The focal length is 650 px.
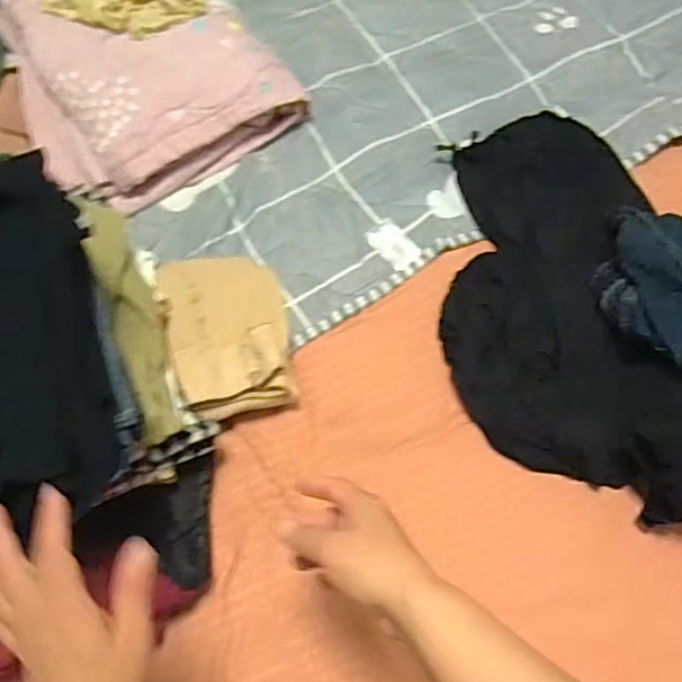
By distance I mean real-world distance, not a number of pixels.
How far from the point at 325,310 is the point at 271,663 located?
16.42 inches

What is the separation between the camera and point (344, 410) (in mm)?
797

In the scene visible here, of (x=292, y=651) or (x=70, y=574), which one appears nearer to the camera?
(x=70, y=574)

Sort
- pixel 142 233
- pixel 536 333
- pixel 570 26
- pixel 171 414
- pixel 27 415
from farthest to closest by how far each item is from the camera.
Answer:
pixel 570 26
pixel 142 233
pixel 536 333
pixel 171 414
pixel 27 415

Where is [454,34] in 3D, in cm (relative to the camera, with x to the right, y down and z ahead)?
(17.8, -48.3, 104.7)

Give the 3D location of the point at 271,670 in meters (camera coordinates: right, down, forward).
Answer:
(-0.073, 0.350, 0.677)

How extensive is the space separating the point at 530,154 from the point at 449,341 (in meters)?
0.294

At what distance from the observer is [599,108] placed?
971 millimetres

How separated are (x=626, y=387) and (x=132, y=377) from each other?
0.529m

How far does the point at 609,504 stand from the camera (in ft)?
2.435

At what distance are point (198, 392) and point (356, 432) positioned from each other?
0.679 feet

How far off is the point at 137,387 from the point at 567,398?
0.474 meters

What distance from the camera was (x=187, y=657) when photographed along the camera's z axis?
0.680 m

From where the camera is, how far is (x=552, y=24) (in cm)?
105.3

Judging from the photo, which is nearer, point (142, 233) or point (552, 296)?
point (552, 296)

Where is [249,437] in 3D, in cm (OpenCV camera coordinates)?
(-10.9, 11.5, 76.7)

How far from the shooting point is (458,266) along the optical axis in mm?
844

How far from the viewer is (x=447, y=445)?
0.784 meters

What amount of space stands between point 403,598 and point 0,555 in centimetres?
25.1

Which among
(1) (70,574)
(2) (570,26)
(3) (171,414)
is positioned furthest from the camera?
(2) (570,26)

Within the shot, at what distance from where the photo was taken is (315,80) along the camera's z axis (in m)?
0.992

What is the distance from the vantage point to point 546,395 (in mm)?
758

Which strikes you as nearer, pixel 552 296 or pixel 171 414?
pixel 171 414
